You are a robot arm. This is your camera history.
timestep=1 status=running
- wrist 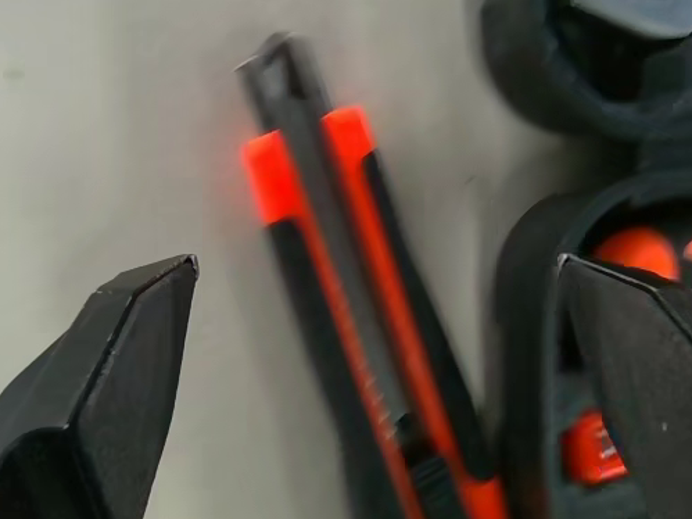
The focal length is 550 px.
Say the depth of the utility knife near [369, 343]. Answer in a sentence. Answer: The utility knife near [369, 343] is at a depth of 13.0 centimeters.
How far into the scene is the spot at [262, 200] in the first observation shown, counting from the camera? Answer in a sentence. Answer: The spot at [262, 200] in the first observation shown appears at a camera distance of 12.4 centimeters.
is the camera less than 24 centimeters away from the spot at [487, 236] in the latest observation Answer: Yes
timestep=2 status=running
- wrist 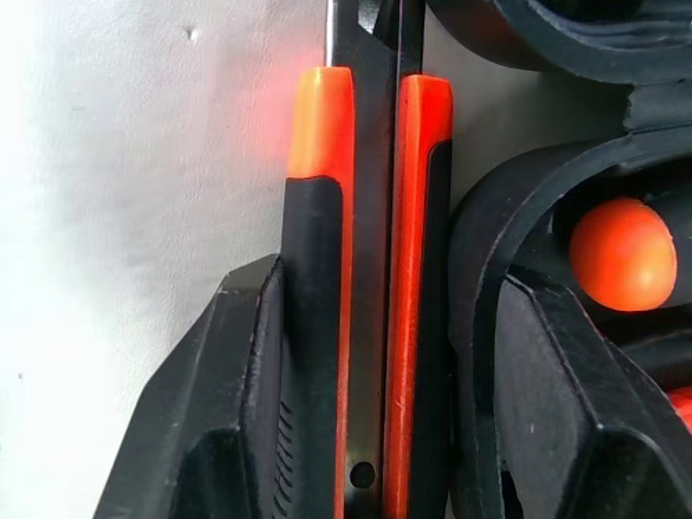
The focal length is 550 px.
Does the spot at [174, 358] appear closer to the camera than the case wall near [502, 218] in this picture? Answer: Yes
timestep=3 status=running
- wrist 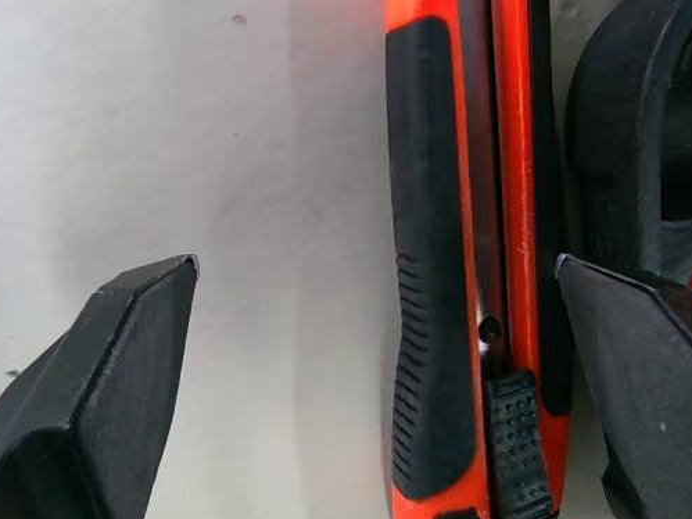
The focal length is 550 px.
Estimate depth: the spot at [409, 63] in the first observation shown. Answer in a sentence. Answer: The spot at [409, 63] in the first observation shown sits 14.4 centimeters from the camera.
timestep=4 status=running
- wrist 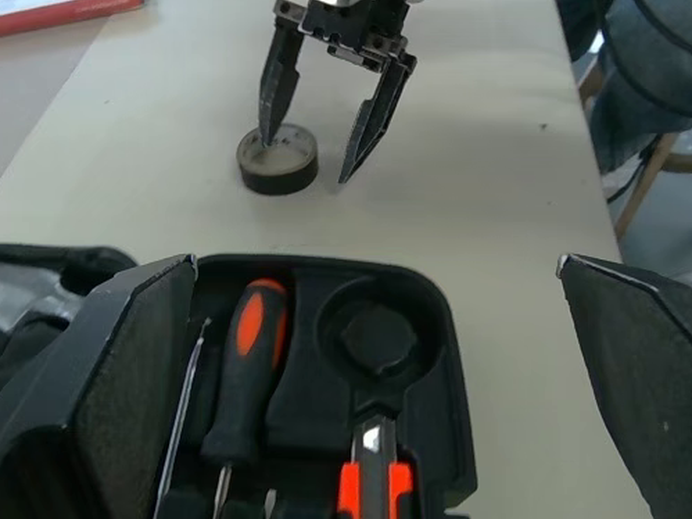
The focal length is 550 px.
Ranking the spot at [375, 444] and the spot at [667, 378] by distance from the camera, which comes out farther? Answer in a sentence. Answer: Checking the spot at [375, 444] against the spot at [667, 378], the farther from the camera turns out to be the spot at [375, 444].
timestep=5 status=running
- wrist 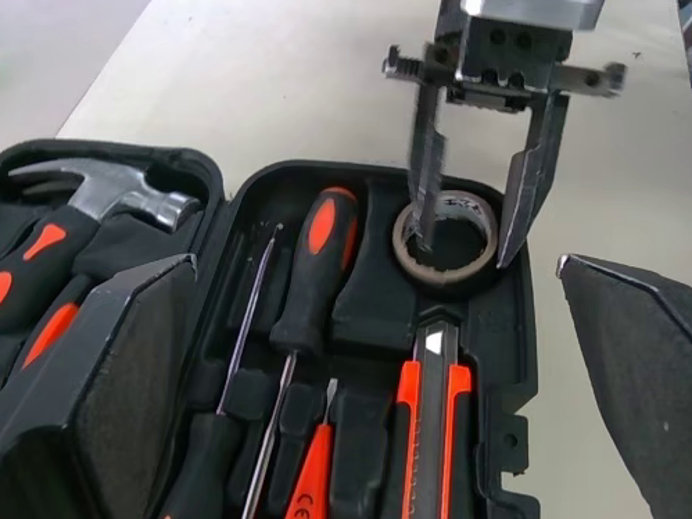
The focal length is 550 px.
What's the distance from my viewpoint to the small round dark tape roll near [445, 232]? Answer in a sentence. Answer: From the look of it, the small round dark tape roll near [445, 232] is 24.3 centimeters from the camera.
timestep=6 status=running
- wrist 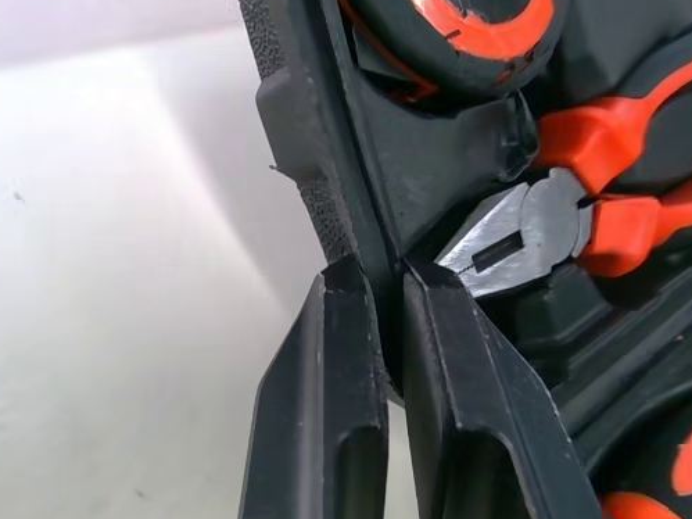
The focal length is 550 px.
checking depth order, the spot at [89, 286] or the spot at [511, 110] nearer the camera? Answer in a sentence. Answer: Measured from the camera, the closer of the spot at [89, 286] and the spot at [511, 110] is the spot at [511, 110].
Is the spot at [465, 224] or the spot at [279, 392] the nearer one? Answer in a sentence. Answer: Comparing how far the spot at [465, 224] and the spot at [279, 392] are from the camera, the nearer is the spot at [279, 392].
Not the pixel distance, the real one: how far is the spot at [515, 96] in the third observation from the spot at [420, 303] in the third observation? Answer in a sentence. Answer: The estimated distance from the spot at [420, 303] in the third observation to the spot at [515, 96] in the third observation is 4.5 centimeters.
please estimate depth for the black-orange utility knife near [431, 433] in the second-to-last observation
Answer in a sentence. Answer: The camera is separated from the black-orange utility knife near [431, 433] in the second-to-last observation by 19.4 centimeters.
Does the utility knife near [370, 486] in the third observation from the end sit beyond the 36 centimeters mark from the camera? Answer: No
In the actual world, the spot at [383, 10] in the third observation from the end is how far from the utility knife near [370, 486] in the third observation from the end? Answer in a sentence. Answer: The real-world distance between the spot at [383, 10] in the third observation from the end and the utility knife near [370, 486] in the third observation from the end is approximately 20.9 centimeters.
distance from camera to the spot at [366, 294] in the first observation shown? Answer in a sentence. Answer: From the lens, the spot at [366, 294] in the first observation shown is about 12.8 centimeters away.
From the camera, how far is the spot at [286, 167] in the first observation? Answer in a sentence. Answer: Along the camera's viewing axis, the spot at [286, 167] in the first observation is 12.2 centimeters out.
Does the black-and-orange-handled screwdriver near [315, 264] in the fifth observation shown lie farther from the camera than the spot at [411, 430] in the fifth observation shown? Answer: Yes
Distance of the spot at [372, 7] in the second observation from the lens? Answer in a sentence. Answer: The z-distance from the camera to the spot at [372, 7] in the second observation is 9.7 centimeters.
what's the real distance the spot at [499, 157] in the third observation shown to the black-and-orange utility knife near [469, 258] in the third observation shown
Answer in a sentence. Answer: As the crow flies, the spot at [499, 157] in the third observation shown to the black-and-orange utility knife near [469, 258] in the third observation shown is 2.4 centimeters.
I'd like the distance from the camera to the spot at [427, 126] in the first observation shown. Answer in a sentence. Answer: The camera is separated from the spot at [427, 126] in the first observation shown by 14.8 centimeters.
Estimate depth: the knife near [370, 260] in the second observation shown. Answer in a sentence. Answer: The camera's distance to the knife near [370, 260] in the second observation shown comes out to 10.2 centimeters.
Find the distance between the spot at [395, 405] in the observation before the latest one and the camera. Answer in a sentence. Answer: Relative to the camera, the spot at [395, 405] in the observation before the latest one sits at a depth of 20.4 centimeters.
